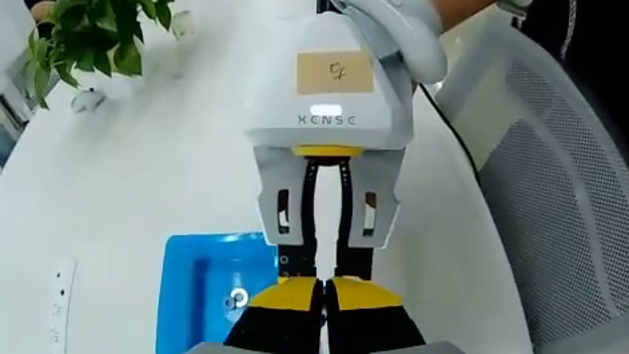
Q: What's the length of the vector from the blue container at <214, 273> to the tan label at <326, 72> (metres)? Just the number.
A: 0.266
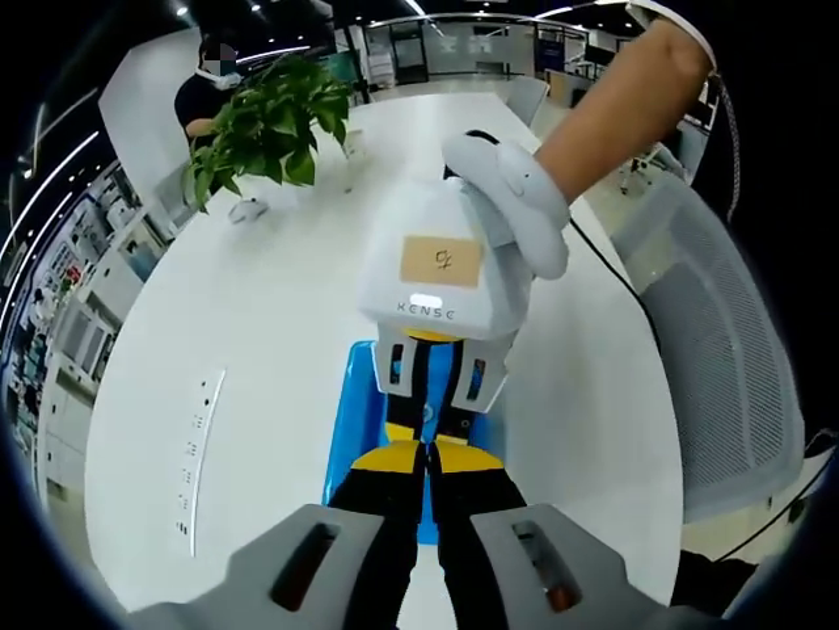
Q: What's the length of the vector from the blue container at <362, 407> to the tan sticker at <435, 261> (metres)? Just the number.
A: 0.203
